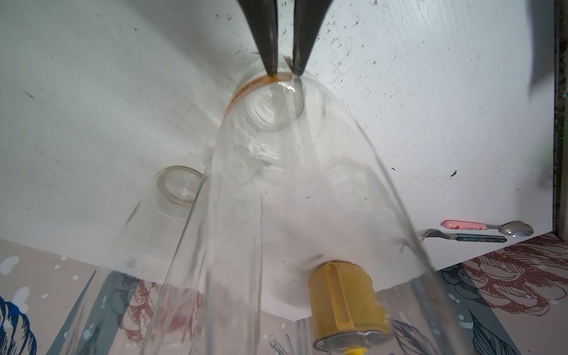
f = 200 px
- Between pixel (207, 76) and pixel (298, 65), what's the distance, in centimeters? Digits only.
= 14.1
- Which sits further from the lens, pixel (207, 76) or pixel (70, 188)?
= pixel (70, 188)
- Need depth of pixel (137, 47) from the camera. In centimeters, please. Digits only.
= 17.3
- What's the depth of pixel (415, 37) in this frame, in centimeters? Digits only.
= 17.9
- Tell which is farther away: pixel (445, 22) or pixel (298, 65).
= pixel (445, 22)
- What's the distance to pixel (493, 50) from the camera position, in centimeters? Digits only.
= 18.9
